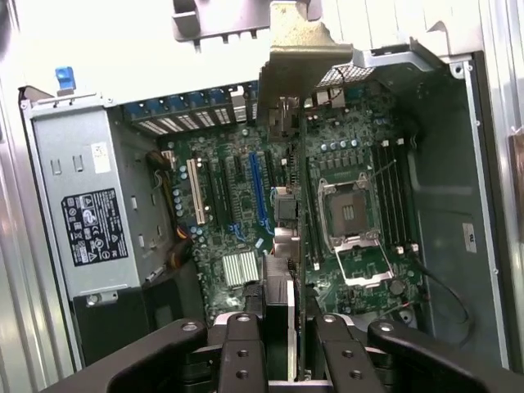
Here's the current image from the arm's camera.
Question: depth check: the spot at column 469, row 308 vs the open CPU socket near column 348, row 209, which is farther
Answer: open CPU socket near column 348, row 209

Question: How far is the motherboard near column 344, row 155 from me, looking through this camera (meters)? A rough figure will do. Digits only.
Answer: 0.44

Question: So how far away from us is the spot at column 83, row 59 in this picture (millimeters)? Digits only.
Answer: 442

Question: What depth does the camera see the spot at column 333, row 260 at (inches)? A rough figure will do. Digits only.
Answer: 17

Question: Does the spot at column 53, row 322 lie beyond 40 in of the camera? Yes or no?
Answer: no

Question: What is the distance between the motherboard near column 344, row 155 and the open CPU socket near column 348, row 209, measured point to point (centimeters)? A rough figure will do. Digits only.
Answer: 7

